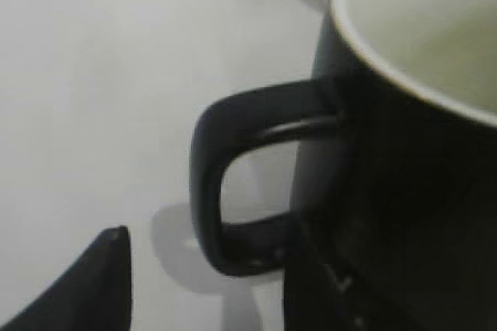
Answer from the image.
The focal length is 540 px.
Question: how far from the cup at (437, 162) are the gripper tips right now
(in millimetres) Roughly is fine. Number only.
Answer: 54

